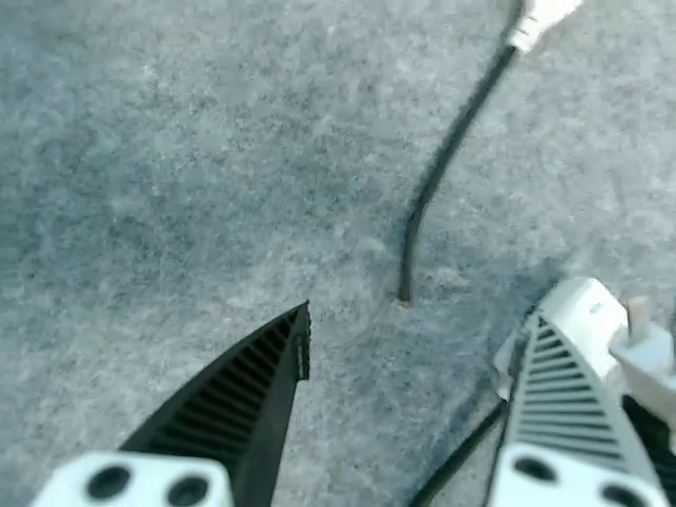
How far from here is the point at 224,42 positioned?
276 millimetres

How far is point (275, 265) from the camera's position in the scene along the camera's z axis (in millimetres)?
242

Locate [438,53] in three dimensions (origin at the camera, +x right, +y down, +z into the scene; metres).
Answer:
(0.056, -0.110, 0.266)

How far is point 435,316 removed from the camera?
20.8 cm

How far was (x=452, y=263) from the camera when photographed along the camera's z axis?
0.215 metres

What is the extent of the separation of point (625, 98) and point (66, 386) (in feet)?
1.024

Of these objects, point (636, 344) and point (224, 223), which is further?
point (224, 223)

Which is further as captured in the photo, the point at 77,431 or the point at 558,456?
the point at 77,431

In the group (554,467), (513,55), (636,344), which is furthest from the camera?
(513,55)

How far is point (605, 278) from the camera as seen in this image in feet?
0.634

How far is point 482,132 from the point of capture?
237 mm

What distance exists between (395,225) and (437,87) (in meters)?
0.084

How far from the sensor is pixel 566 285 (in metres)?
0.194

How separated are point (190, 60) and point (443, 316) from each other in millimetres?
200

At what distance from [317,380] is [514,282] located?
9.6 centimetres

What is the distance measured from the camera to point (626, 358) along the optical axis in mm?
177

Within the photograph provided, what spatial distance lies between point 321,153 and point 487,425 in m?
0.157

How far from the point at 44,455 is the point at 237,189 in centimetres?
16.6

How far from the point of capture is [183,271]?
25.7cm

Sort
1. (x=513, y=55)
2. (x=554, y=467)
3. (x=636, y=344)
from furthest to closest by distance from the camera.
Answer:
(x=513, y=55) → (x=636, y=344) → (x=554, y=467)

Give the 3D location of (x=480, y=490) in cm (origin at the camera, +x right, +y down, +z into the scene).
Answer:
(5.3, 8.8, 17.7)

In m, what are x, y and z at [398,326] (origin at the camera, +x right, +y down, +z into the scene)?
(0.027, 0.033, 0.211)
